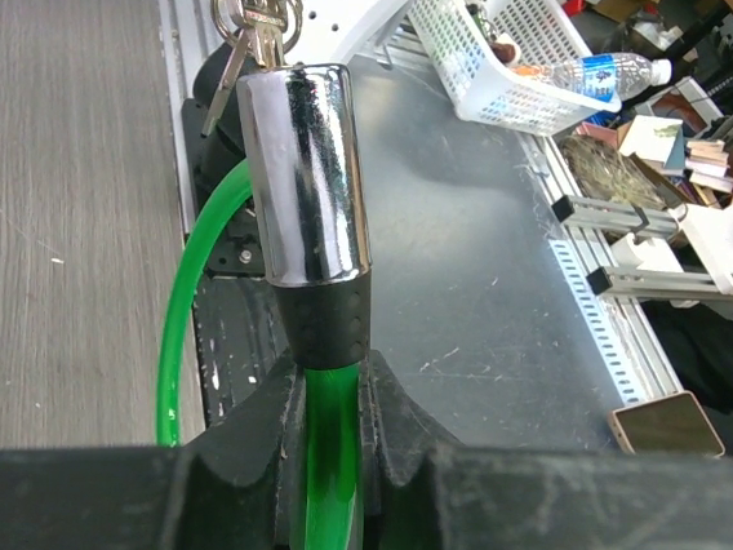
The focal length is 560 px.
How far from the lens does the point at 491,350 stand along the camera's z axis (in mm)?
572

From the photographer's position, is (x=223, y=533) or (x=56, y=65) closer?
(x=223, y=533)

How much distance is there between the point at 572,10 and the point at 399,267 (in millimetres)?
621

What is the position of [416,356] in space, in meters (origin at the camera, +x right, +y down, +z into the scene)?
(0.045, 0.076, 0.519)

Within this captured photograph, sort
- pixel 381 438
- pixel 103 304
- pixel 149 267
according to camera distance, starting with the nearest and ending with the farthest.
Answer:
1. pixel 381 438
2. pixel 103 304
3. pixel 149 267

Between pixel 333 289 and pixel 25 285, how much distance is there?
362 millimetres

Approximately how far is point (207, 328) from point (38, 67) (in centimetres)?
28.8

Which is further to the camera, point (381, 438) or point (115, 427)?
point (115, 427)

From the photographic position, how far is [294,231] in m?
0.103

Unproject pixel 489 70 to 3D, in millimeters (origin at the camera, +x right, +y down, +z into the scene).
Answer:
(152, -254, 705)

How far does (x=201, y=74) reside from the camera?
16.09 inches

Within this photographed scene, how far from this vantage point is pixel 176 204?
0.481 m

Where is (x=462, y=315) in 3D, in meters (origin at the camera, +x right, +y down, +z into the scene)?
(0.098, 0.042, 0.579)

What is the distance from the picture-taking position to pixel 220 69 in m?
0.402

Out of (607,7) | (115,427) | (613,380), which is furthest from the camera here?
(607,7)

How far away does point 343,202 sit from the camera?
0.341ft

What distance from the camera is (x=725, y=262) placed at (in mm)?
839

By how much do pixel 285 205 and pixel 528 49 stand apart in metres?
0.945

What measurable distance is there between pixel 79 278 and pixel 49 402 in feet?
0.319

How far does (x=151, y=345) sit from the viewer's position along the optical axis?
40.4 centimetres

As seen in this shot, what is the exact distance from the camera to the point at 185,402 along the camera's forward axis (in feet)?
1.294

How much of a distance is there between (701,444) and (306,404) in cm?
67.7
